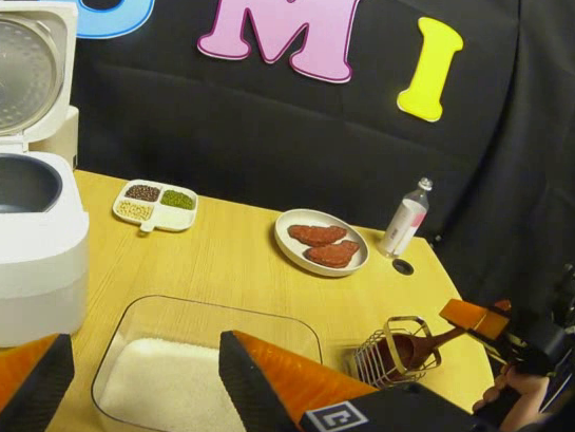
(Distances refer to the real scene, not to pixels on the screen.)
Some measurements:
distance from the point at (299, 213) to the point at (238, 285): 277 mm
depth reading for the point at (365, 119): 783 mm
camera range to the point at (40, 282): 219 mm
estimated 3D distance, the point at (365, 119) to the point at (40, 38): 701 mm
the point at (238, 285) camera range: 512 mm
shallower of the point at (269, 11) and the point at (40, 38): The point at (40, 38)
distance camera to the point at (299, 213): 739 mm
